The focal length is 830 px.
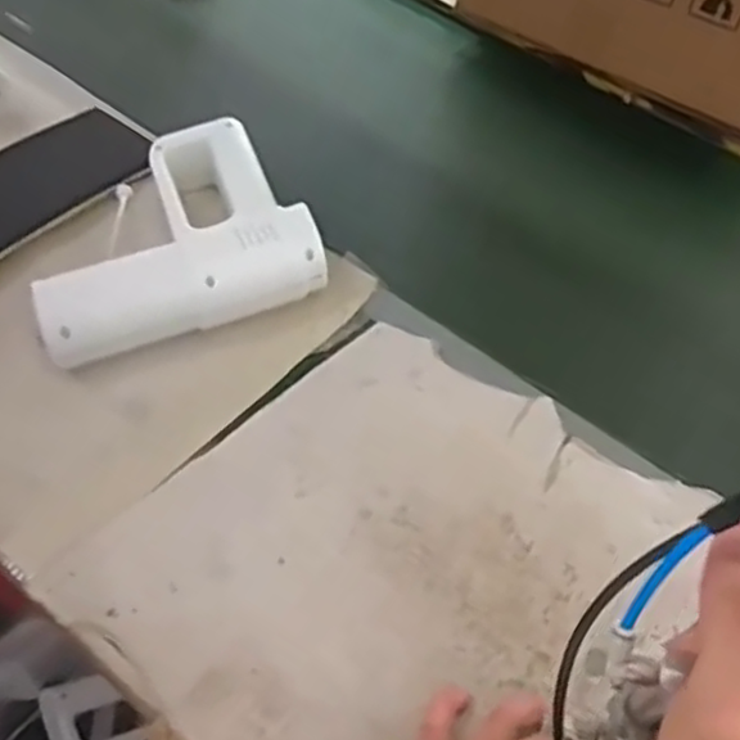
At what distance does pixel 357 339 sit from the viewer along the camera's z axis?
646mm

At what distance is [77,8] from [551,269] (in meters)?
0.66

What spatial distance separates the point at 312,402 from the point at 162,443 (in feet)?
0.36

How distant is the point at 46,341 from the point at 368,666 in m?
0.31

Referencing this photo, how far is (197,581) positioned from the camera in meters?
0.52

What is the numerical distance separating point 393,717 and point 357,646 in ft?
0.15

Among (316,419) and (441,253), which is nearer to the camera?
(316,419)

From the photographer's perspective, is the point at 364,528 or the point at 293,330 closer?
the point at 364,528

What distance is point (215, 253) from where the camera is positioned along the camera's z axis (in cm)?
61.8

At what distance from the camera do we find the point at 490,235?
2.805 feet

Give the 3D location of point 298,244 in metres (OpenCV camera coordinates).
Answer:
(-0.052, -0.091, 0.624)

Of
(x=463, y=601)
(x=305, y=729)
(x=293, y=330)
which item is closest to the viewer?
(x=305, y=729)

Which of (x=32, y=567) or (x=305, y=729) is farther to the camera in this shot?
(x=32, y=567)

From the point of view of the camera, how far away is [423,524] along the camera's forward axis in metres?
0.55

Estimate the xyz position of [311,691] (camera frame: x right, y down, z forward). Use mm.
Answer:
(-33, 188, 476)

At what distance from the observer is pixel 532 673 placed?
0.49m

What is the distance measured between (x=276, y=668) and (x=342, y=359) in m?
0.24

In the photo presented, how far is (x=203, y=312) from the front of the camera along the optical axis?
2.030ft

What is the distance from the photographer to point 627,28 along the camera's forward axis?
2.610 feet

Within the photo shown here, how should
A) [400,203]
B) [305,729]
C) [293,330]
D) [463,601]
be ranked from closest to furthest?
[305,729] < [463,601] < [293,330] < [400,203]

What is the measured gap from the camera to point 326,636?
1.623 feet

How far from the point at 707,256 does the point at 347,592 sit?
55.6 cm

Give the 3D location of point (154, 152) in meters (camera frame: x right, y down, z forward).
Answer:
(-0.175, -0.176, 0.697)
